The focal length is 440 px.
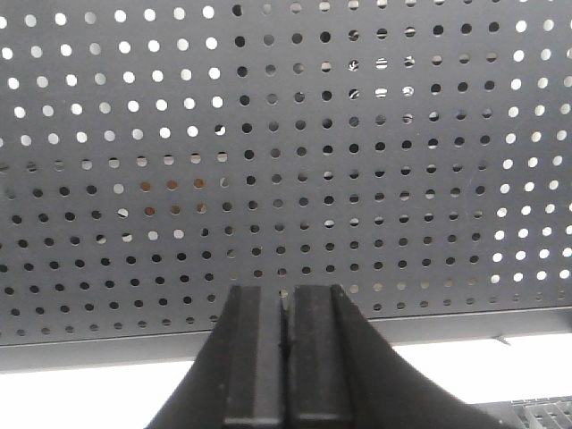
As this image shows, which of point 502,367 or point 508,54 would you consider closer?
point 508,54

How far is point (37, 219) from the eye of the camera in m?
0.27

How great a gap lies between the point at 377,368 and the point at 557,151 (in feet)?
0.84

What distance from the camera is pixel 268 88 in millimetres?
254

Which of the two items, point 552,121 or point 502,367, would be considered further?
point 502,367

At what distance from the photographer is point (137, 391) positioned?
29.3 centimetres

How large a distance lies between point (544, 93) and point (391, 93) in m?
0.09

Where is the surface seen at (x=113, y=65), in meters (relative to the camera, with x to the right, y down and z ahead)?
(-0.096, -0.075, 0.248)

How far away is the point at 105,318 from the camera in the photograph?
0.968ft

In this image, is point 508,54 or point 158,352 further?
point 158,352

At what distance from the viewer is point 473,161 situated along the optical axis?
0.27 metres

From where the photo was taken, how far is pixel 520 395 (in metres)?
0.29

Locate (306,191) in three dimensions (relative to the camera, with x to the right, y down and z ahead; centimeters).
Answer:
(1.3, -0.5, 27.3)

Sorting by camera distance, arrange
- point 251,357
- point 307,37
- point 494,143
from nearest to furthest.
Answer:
point 251,357, point 307,37, point 494,143

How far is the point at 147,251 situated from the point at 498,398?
0.805 feet

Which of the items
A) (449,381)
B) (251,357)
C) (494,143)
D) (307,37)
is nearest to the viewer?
(251,357)

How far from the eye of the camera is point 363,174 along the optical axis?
27.2cm

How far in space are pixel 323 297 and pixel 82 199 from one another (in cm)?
21.3

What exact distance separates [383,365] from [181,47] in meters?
0.22

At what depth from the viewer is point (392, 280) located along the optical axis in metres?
0.29

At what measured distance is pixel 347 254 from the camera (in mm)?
287

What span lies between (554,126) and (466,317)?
0.448 ft

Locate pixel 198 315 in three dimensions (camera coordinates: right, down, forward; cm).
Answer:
(-5.8, 7.8, 29.7)
